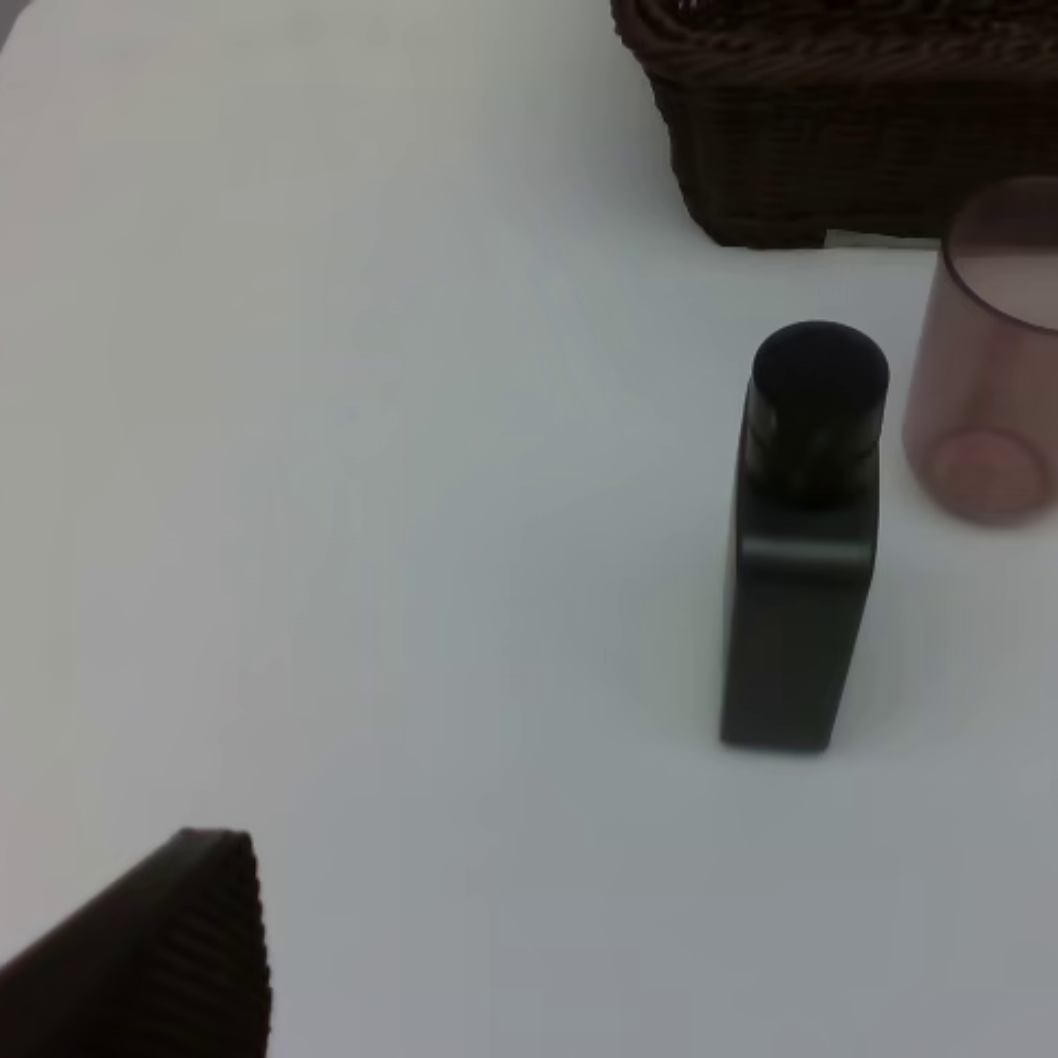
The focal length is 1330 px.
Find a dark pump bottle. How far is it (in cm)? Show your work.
Pixel: (805, 474)
Edge pixels: (733, 530), (875, 542)
Apparent span = sqrt((875 - 733)^2 + (542 - 530)^2) = 143 px
Physical span: about 3.4 cm
Depth = focal length * physical span / apparent span = 1330 * 3.4 / 143 = 31.6 cm
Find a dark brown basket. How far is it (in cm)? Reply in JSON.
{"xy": [821, 115], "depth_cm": 44.5}
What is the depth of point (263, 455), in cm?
44.7
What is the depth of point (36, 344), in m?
0.475
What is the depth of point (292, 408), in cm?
46.0
